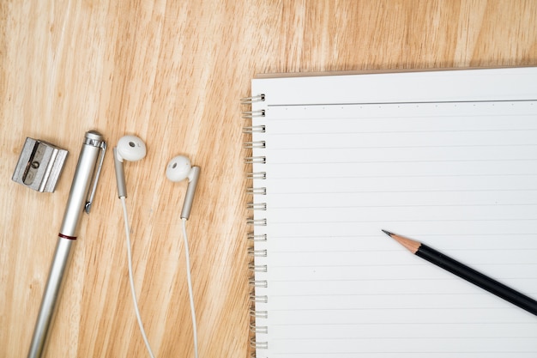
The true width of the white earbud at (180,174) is 1.5cm.
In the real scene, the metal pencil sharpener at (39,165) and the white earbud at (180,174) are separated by 8.2cm, point to point.
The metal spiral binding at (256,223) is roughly 1.0cm across.
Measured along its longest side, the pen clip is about 4.1cm.
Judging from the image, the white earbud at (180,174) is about 3.3cm long.
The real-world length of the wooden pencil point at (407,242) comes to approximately 2.1cm.
